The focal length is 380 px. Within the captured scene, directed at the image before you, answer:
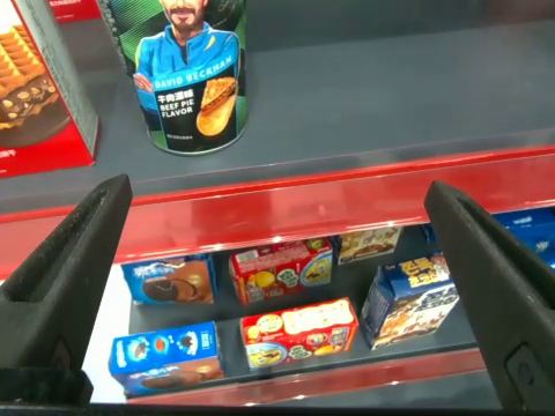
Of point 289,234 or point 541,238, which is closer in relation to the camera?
point 289,234

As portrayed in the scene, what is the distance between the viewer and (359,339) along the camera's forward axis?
55.8 cm

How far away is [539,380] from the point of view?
7.8 cm

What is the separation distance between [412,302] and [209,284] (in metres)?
0.290

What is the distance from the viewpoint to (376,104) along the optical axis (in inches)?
10.02

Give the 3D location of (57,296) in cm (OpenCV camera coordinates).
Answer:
(-4.6, 1.8, 7.4)

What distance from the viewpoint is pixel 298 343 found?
1.667 ft

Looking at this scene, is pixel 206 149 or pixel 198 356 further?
pixel 198 356

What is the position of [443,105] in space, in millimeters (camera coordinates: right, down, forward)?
(108, -67, 254)

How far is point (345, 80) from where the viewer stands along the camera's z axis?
0.277 meters

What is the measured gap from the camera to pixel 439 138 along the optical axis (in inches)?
9.00

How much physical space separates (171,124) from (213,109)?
2.5cm

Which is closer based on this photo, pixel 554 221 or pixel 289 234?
pixel 289 234

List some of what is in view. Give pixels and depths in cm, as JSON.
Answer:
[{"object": "green chip can", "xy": [187, 69], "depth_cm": 19.1}]

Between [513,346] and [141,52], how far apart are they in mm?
191

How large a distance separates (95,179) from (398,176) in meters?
0.172

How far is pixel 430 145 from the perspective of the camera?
0.224 meters

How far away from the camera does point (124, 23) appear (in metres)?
0.181
